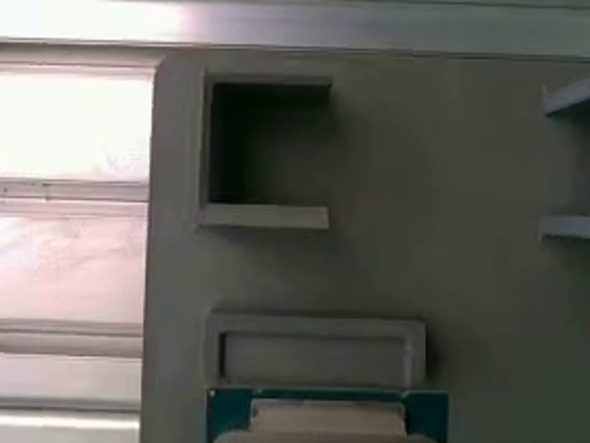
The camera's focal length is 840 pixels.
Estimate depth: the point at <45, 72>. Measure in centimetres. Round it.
around 24cm
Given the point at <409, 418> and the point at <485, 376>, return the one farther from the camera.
the point at <485, 376>
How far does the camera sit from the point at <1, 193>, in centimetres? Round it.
around 24cm
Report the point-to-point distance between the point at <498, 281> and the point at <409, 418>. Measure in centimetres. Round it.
around 8cm
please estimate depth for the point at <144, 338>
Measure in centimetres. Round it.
around 23cm
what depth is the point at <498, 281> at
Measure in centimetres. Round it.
around 23cm
